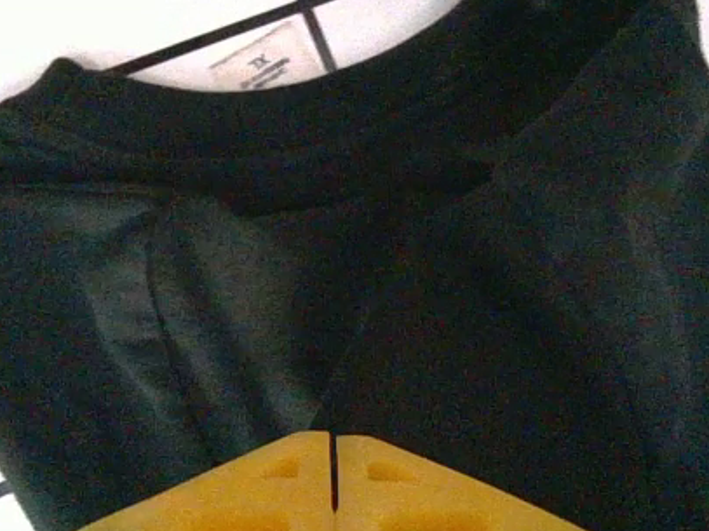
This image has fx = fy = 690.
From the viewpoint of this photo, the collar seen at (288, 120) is 21.0 centimeters away.
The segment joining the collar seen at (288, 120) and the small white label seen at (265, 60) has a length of 2.1 centimeters.
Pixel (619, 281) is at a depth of 16.5 centimeters.
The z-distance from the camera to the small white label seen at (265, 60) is 21.0 centimeters.
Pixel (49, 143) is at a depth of 19.1 centimeters.
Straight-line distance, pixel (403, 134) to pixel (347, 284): 5.1 centimeters.
